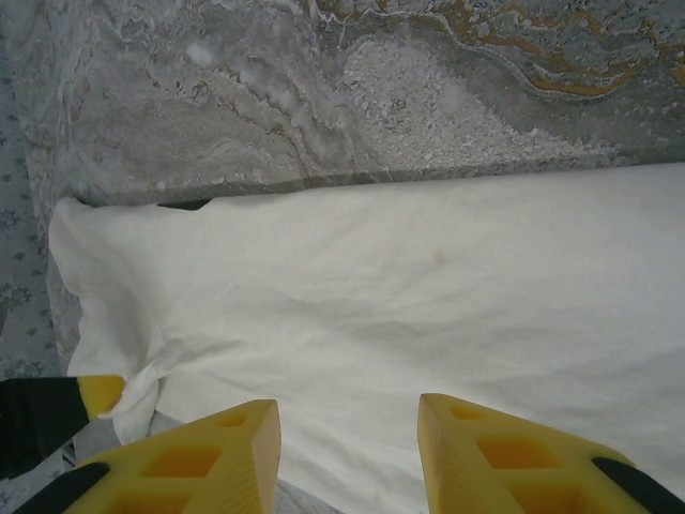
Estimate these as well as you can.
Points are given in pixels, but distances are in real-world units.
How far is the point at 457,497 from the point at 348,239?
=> 17.4 centimetres
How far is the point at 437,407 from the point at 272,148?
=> 21.2 centimetres
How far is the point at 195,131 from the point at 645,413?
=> 31.1 centimetres
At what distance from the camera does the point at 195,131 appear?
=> 30.9 centimetres
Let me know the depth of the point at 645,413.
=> 15.3 centimetres
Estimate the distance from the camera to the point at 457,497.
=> 6.5 centimetres
